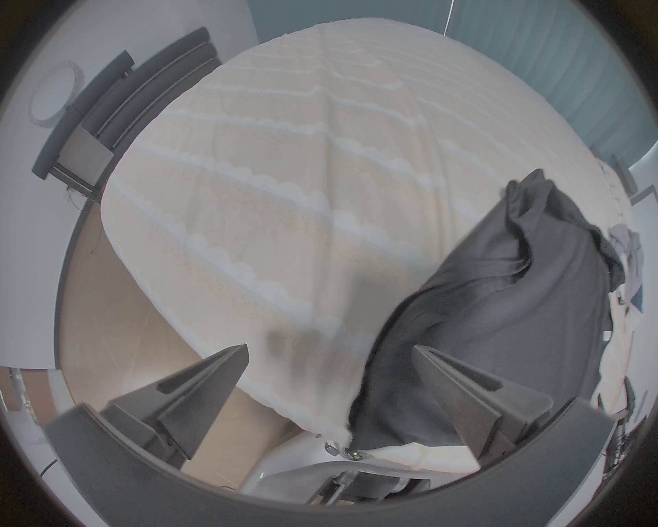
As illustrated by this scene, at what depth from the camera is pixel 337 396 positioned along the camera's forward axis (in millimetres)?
113

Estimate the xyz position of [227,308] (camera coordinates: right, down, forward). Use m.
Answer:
(-0.080, 0.036, 0.128)

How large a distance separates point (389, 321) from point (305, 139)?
0.18 metres

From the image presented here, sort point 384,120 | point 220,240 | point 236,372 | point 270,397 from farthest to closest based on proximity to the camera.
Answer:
point 384,120
point 220,240
point 270,397
point 236,372

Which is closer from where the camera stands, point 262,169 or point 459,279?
point 459,279

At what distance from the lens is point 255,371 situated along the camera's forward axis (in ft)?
0.39

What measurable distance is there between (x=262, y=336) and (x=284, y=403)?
59mm

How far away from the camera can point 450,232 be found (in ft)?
0.43

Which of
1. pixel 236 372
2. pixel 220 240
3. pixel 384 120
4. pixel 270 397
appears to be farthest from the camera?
pixel 384 120

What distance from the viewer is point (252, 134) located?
165mm

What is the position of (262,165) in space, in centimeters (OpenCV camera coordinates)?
(-6.4, -9.5, 15.3)

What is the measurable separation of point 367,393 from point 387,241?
11.7 centimetres

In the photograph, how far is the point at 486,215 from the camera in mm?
133

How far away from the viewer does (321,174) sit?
0.14 meters

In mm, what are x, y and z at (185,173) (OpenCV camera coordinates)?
(-166, -104, 157)

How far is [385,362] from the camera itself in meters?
0.12

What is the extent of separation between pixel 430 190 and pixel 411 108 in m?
0.12

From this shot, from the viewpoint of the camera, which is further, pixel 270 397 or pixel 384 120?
pixel 384 120

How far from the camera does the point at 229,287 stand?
13.1cm

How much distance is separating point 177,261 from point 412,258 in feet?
0.69

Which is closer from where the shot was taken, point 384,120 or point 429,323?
point 429,323

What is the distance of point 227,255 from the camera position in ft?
0.45

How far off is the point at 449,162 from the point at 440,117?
0.275ft
